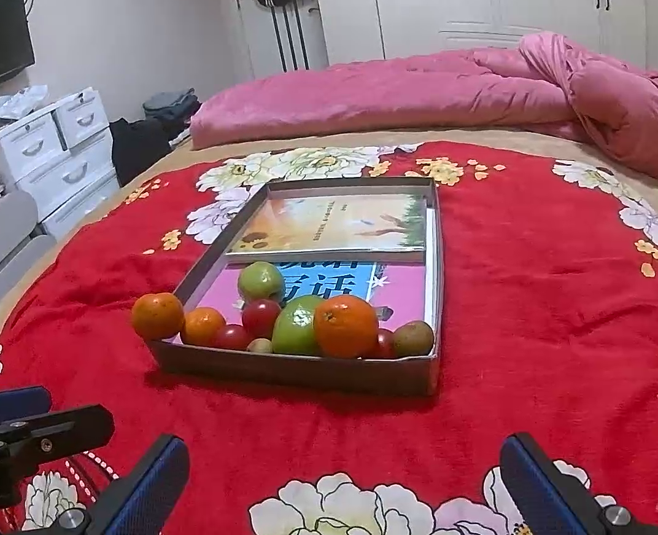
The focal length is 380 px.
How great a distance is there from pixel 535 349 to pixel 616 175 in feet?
1.57

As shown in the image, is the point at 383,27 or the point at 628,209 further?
the point at 383,27

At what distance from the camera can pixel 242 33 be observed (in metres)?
2.98

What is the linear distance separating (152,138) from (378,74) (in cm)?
123.7

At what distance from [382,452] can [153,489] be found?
0.15 m

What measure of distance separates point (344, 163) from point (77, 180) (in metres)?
1.31

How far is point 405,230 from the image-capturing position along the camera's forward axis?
0.39 m

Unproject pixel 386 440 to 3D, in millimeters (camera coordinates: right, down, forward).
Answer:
(34, 103, 207)

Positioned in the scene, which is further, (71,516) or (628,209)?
(628,209)

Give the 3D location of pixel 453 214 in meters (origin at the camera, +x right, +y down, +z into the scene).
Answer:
(0.141, -0.063, 0.413)

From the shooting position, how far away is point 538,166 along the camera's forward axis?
0.48 metres

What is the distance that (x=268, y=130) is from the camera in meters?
0.84

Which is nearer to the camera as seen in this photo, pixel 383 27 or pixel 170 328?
pixel 170 328

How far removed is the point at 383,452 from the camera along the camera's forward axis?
0.20m

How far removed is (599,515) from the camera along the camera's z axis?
0.05 metres

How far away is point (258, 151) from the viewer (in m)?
0.79

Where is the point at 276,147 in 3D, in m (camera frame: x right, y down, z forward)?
(-0.114, -0.263, 0.788)

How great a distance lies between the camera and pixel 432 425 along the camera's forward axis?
0.21 meters

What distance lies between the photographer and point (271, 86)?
0.92 m

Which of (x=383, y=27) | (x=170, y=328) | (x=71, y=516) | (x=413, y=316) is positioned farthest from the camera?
(x=383, y=27)

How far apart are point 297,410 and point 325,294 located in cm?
11.9

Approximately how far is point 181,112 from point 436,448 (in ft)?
7.72

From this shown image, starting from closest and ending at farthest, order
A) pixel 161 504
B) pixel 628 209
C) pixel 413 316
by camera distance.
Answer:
1. pixel 161 504
2. pixel 413 316
3. pixel 628 209
